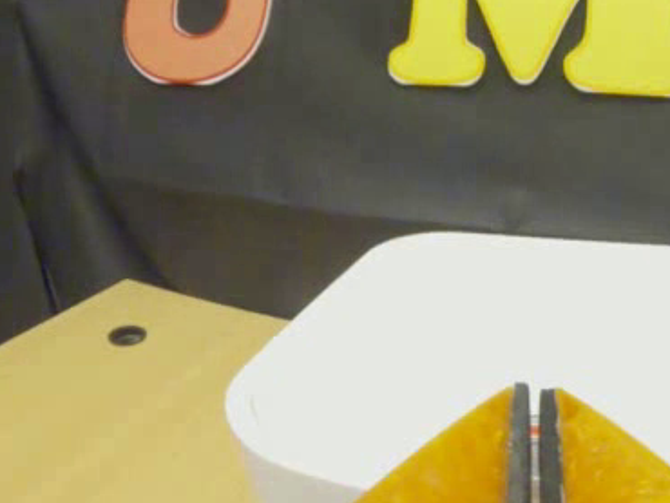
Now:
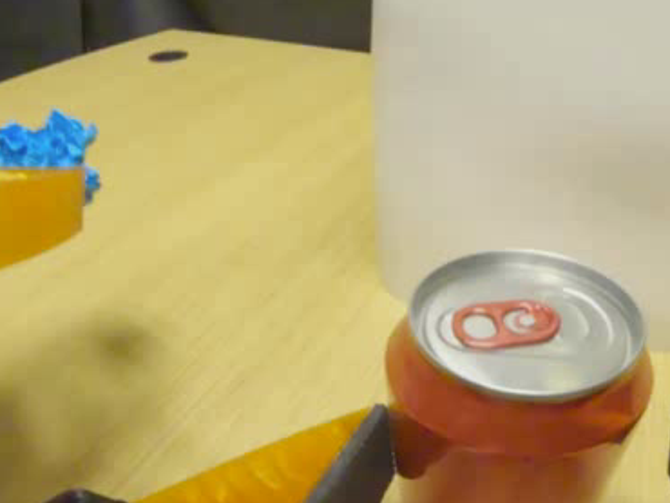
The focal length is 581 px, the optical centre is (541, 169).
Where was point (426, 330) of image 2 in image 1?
out of view
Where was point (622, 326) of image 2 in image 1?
out of view
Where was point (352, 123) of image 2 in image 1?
hidden
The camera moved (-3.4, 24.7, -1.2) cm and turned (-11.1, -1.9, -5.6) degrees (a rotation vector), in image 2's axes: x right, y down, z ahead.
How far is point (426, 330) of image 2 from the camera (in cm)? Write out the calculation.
Same point in image 1: out of view, so can't triangulate
Estimated depth ≈ 12.0 cm
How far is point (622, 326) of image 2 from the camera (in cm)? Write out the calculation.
Same point in image 1: out of view, so can't triangulate
Estimated depth ≈ 12.6 cm
